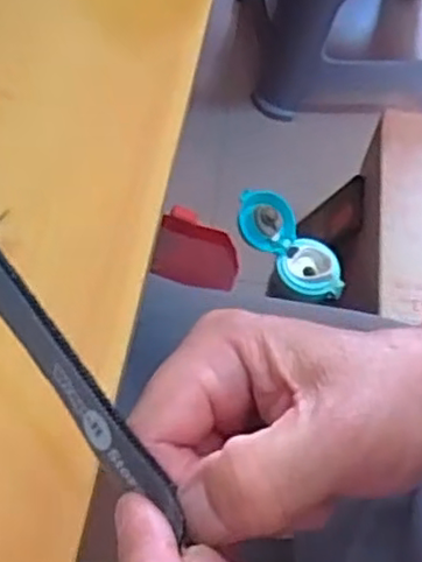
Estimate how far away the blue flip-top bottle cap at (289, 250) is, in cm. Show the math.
Endpoints: (241, 193), (339, 298)
Actual size ≈ 13.9 cm
Size in the image = √((339 − 241)² + (298 − 193)²) = 144 px
Focal length ≈ 760 px
Depth = focal length × actual size / size in the image = 760 × 13.9 / 144 = 73.4 cm
